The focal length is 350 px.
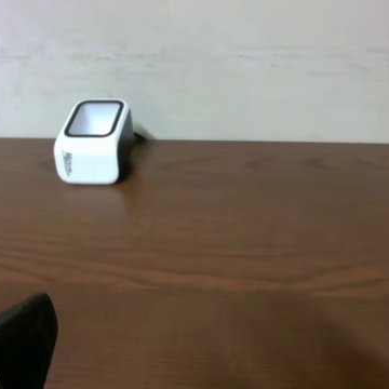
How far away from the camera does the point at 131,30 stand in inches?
21.31

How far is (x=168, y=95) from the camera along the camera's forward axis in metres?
0.585

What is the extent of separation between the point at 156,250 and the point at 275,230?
0.435 feet

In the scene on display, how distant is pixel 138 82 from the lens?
0.581 meters

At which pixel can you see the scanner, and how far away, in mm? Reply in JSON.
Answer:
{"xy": [93, 140], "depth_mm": 475}

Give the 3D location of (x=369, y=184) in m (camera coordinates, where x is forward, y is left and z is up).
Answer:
(0.461, -0.240, 0.014)

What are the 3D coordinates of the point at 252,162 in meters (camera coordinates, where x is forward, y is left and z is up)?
(0.536, -0.090, 0.049)

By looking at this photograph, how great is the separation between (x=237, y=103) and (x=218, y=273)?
1.080 ft

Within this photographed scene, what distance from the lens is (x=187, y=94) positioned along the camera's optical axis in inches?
22.77

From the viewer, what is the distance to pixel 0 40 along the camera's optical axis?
0.585 meters

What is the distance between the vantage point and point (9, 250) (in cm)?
39.3

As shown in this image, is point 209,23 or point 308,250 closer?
point 308,250

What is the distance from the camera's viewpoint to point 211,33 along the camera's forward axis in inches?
20.62

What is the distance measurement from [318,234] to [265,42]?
0.306 m

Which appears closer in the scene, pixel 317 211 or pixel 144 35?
pixel 317 211

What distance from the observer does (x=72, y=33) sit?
55.9 centimetres

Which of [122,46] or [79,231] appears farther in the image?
[122,46]

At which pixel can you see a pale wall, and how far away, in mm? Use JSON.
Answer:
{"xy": [314, 53], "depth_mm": 512}

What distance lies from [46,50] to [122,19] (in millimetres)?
140
